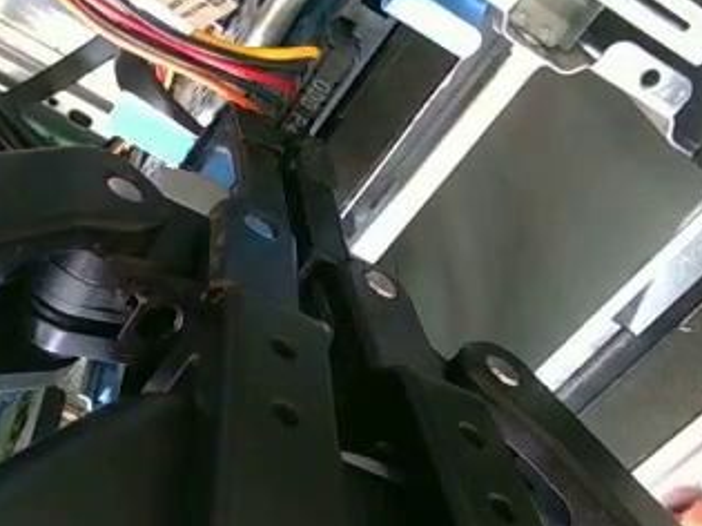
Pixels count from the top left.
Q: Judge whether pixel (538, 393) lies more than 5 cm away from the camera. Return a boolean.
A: True
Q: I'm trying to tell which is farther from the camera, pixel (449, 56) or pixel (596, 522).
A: Pixel (449, 56).
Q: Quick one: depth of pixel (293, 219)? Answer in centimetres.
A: 13.6 cm.
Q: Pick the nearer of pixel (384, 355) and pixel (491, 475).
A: Pixel (491, 475).
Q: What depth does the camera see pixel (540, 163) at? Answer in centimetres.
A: 25.6 cm.
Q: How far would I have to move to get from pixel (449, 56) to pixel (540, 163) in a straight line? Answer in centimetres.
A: 10.6 cm.
